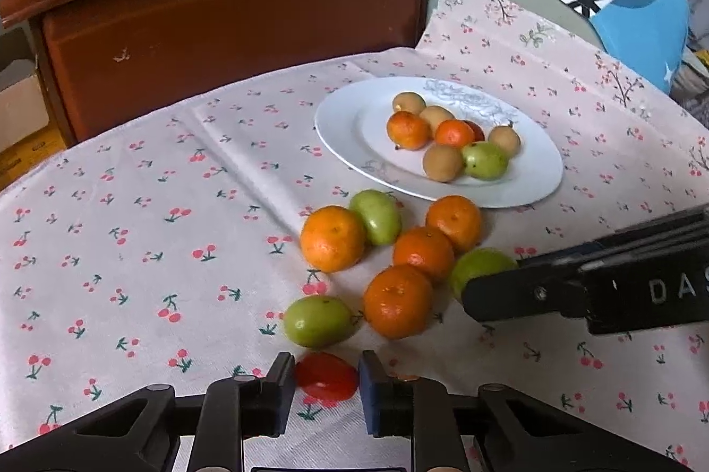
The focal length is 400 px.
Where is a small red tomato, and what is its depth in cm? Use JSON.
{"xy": [326, 376], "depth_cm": 15.4}
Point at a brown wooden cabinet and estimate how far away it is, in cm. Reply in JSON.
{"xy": [234, 6], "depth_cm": 31.0}
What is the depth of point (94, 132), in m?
0.31
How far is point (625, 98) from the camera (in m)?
0.29
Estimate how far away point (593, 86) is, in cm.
31.7
